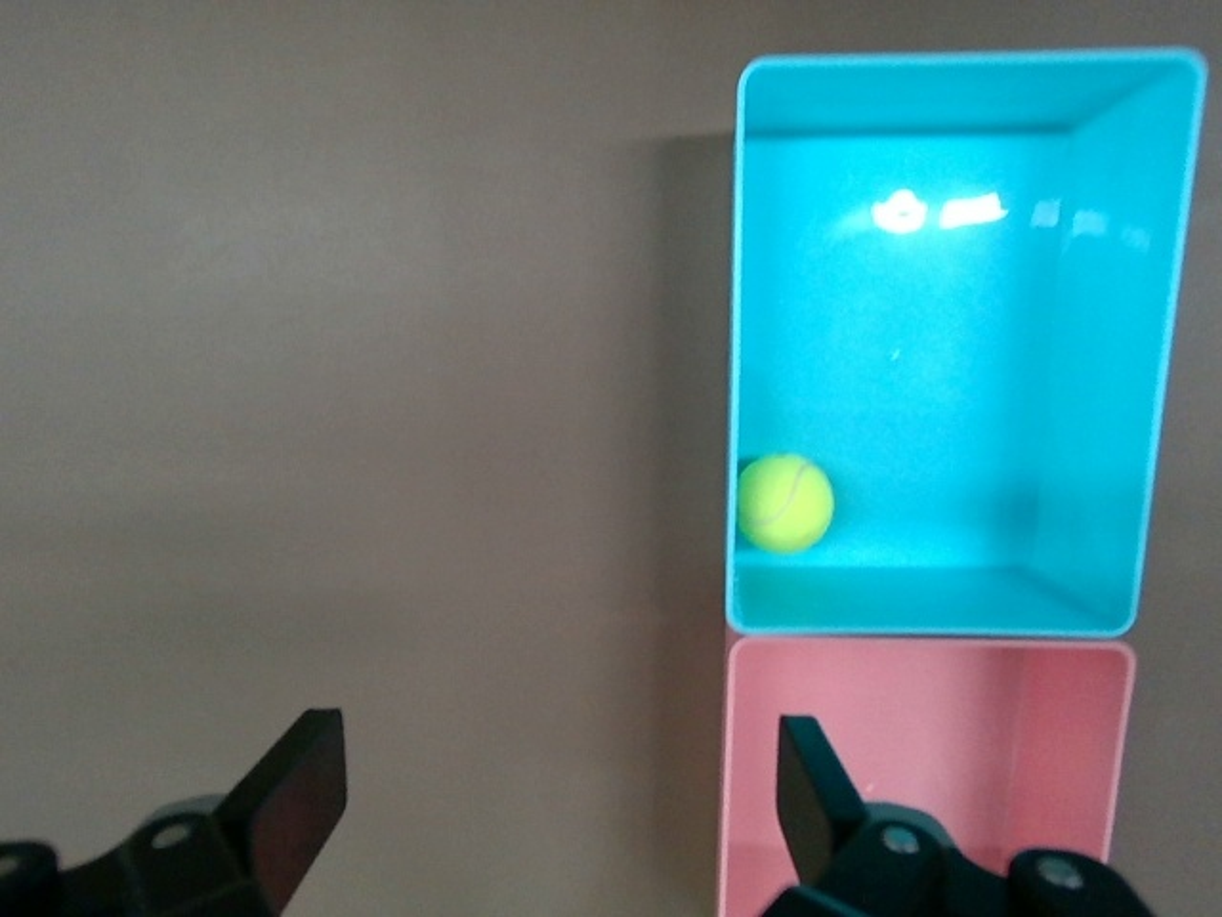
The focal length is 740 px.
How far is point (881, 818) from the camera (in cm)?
10.9
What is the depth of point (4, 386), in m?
0.53
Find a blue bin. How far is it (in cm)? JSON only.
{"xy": [953, 289], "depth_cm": 49.7}
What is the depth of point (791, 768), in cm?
13.5
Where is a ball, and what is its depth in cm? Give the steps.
Location: (787, 501)
Edges: (737, 503), (835, 503)
Apparent size = 835 - 737 = 98 px
Real size: about 6.3 cm
Distance from the camera = focal length * real size / apparent size = 740 * 6.3 / 98 = 47.6 cm
